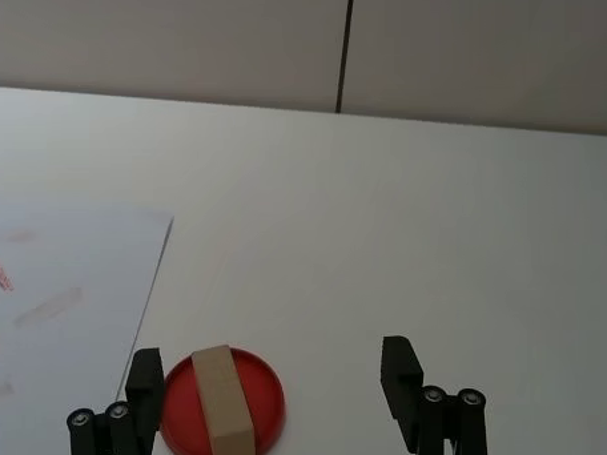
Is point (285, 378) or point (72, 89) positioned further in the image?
point (72, 89)

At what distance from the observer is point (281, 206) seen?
394 mm

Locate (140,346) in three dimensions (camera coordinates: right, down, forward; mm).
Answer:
(-95, 70, 299)

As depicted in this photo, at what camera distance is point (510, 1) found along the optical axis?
413 mm

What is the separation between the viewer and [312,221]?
1.264ft

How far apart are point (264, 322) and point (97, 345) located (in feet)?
0.325

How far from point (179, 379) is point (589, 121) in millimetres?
412

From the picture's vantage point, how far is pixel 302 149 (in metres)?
0.446

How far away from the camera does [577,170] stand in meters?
0.446

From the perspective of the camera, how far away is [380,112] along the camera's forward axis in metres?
0.489

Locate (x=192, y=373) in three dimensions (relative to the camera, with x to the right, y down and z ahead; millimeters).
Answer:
(-60, 79, 280)

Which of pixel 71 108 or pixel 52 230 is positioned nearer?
pixel 52 230

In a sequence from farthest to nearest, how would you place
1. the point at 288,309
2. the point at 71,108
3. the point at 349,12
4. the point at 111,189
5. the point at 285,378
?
the point at 71,108, the point at 349,12, the point at 111,189, the point at 288,309, the point at 285,378

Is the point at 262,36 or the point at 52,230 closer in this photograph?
the point at 52,230

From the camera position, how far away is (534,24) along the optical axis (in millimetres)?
423

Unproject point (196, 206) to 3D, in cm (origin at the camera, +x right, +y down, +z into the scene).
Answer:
(-8.0, -1.5, 38.8)

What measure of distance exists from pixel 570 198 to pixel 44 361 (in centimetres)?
39.0

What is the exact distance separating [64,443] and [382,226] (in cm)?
24.7

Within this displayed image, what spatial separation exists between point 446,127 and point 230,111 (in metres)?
0.196

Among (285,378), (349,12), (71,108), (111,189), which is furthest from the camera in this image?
(71,108)

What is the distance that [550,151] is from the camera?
1.515 ft

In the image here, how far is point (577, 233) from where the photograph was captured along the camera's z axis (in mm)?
397

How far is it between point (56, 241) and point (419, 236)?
0.256 metres
